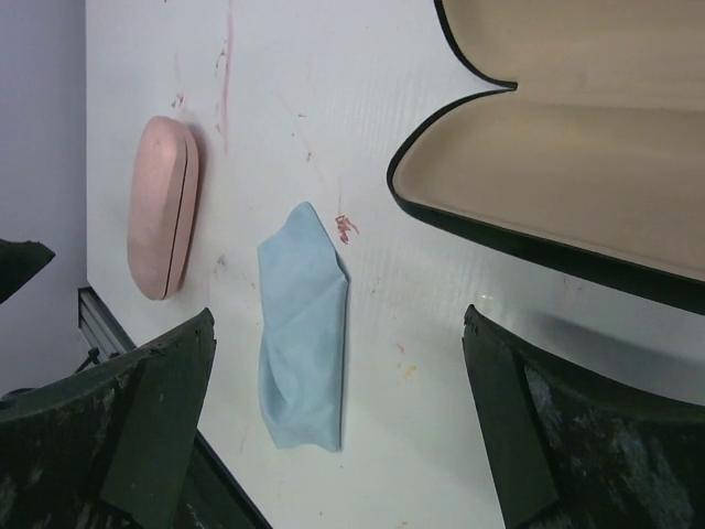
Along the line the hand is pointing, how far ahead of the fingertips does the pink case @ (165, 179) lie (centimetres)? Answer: Roughly 17.9 cm
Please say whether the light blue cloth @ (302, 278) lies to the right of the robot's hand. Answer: No
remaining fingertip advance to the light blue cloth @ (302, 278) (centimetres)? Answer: Roughly 8.0 cm
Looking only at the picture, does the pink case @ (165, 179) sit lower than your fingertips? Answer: No
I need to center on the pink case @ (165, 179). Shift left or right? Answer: Left
